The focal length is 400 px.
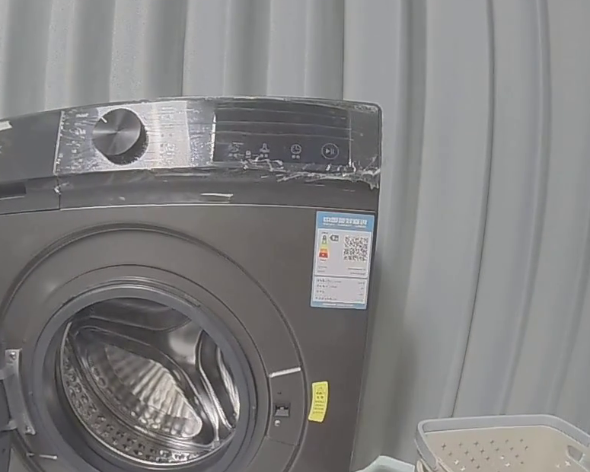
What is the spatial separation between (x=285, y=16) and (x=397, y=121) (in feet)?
1.28

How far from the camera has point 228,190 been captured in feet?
1.52

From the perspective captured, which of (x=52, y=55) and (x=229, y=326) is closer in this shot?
(x=229, y=326)

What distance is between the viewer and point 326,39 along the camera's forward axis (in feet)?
3.35

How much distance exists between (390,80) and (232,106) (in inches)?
26.78

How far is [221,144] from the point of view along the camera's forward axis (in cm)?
46.1

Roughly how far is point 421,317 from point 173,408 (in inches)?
30.91

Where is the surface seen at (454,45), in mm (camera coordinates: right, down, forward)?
(433, -547, 1069)

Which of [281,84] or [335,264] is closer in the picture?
[335,264]

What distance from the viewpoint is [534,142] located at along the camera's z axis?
3.446ft

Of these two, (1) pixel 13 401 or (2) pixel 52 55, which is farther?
(2) pixel 52 55

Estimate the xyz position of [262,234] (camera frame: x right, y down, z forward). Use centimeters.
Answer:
(-3.8, -0.3, 46.8)

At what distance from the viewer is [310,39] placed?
0.98 m

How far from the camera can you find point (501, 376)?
41.41 inches

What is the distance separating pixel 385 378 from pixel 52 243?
2.980 ft

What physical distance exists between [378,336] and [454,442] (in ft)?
1.21

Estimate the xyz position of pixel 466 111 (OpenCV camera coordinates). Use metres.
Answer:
(0.455, -0.354, 1.058)

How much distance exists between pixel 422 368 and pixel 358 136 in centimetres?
83.7

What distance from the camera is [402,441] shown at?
1.08 meters

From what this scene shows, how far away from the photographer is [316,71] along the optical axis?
1.00 meters

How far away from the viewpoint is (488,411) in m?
1.06
